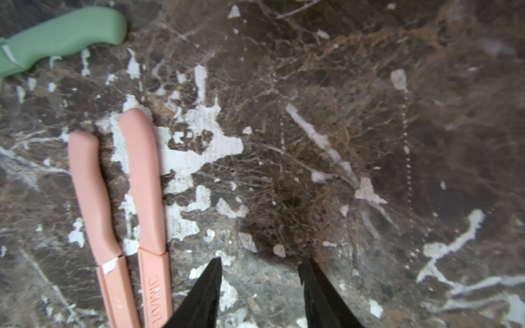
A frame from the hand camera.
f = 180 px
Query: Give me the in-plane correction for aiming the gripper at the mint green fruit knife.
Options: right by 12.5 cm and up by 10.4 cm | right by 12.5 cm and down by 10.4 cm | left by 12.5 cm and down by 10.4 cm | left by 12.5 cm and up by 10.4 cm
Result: left by 12.5 cm and up by 10.4 cm
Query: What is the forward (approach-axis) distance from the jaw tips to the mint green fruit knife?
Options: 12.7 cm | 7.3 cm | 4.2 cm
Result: 7.3 cm
